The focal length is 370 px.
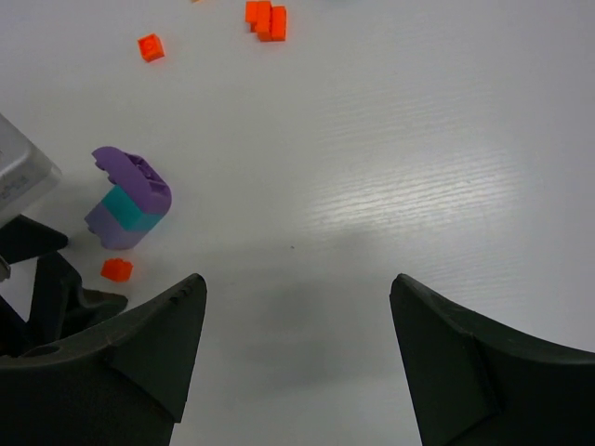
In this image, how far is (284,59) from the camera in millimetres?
287

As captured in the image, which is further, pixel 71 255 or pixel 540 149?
pixel 71 255

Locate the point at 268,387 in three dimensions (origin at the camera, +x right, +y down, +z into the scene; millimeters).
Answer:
(-26, 127, 285)

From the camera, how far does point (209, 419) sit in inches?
11.43

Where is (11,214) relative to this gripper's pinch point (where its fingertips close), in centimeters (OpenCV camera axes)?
(-13.1, -2.8, 1.7)

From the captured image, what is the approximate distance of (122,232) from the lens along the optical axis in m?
0.270

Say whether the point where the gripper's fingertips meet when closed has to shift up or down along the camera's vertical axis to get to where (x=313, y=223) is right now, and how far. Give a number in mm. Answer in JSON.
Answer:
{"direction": "up", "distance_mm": 25}

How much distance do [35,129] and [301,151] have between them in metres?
0.235

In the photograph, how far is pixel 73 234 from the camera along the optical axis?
1.010 feet

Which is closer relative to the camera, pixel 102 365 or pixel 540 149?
pixel 102 365

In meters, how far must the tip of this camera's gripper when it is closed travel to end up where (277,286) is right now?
0.139

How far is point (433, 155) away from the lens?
27.1 centimetres

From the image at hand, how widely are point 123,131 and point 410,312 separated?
0.281 m

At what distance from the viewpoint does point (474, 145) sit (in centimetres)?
26.7

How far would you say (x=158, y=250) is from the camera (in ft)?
0.977

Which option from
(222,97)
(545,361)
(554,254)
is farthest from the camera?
(222,97)

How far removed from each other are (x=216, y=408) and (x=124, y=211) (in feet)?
0.558

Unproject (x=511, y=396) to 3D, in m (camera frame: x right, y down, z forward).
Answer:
(0.037, 0.030, 0.064)

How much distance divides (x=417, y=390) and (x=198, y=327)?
0.080 m

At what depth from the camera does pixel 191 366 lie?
0.129m

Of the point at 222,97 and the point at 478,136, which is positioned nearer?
the point at 478,136

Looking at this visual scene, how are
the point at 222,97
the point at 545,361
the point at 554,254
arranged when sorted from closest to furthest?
the point at 545,361 < the point at 554,254 < the point at 222,97

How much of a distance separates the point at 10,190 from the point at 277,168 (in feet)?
0.562

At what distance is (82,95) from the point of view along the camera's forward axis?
0.309m

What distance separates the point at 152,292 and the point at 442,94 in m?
0.274

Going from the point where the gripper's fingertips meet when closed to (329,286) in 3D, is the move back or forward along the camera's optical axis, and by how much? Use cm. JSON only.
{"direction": "forward", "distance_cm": 13.1}

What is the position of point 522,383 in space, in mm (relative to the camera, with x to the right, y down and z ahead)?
(37, 26, 60)
